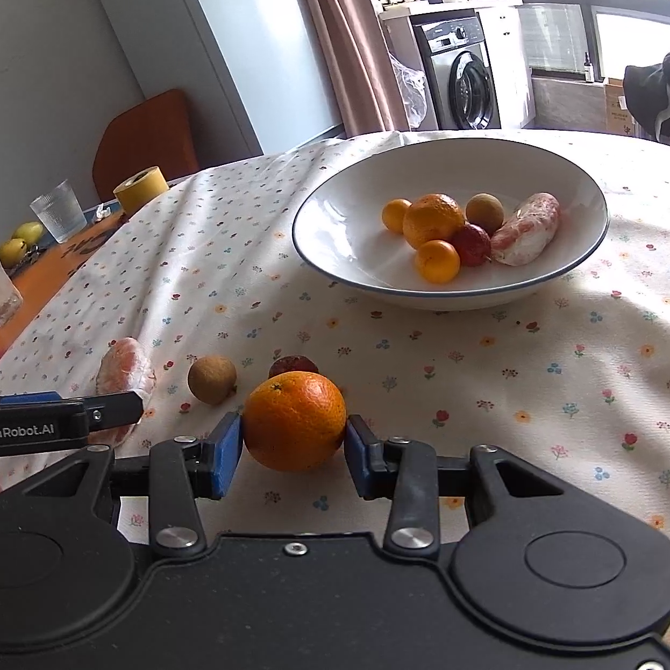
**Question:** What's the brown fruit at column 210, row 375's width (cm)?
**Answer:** Looks like 2.8 cm.

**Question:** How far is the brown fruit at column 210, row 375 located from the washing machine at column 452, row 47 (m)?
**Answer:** That's roughly 1.773 m.

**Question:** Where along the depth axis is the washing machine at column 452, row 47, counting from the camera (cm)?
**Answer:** Close to 130.0 cm.

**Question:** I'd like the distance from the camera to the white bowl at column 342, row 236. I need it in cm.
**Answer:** Close to 27.1 cm.

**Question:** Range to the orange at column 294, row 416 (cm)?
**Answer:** The depth is 12.6 cm.

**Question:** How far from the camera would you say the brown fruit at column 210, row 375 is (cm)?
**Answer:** The camera is 21.0 cm from the brown fruit at column 210, row 375.

